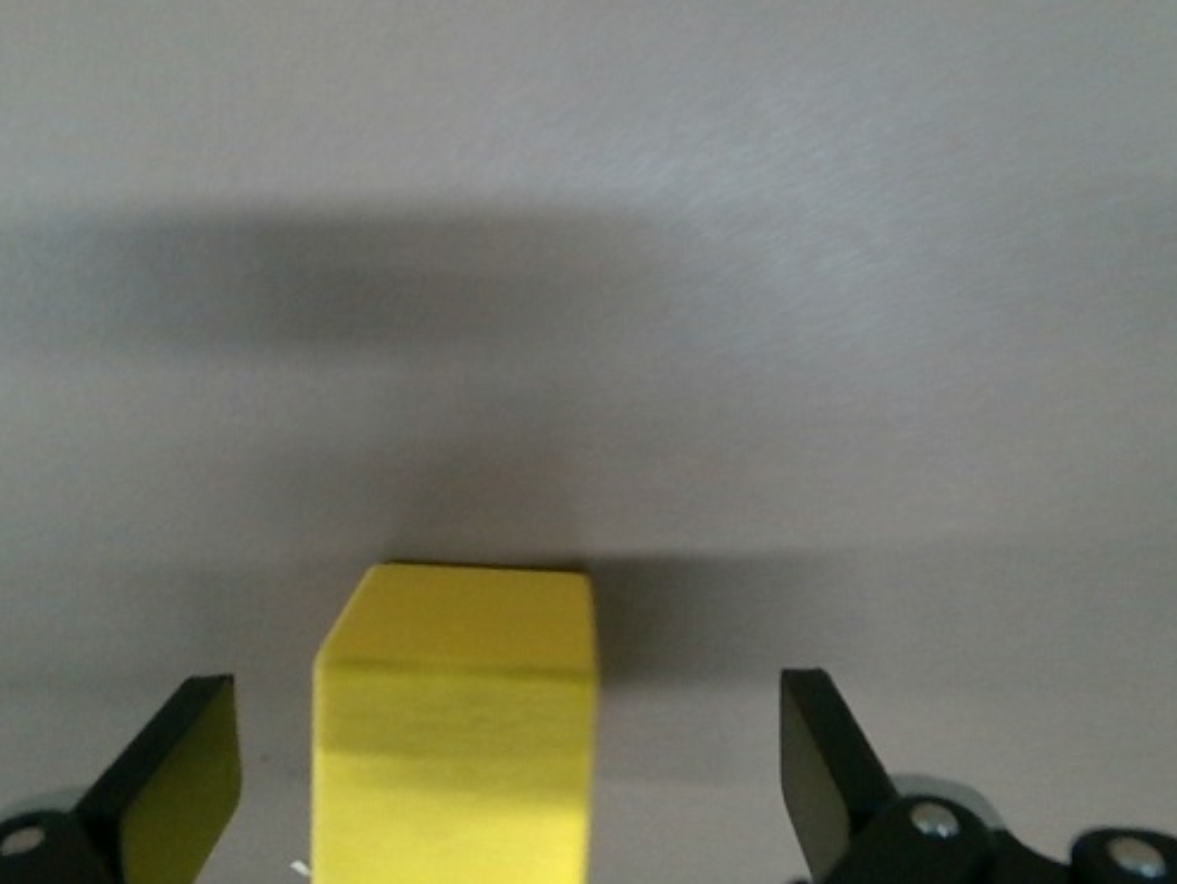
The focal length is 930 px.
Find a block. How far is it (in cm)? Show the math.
Pixel: (458, 744)
Edge pixels: (312, 733), (595, 747)
Apparent size = √((595 − 312)² + (747 − 733)²) = 283 px
Real size ≈ 5.0 cm
Distance = focal length × real size / apparent size = 930 × 5.0 / 283 = 16.4 cm
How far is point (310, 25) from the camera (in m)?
0.194
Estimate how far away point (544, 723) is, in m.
0.162
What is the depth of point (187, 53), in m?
0.195
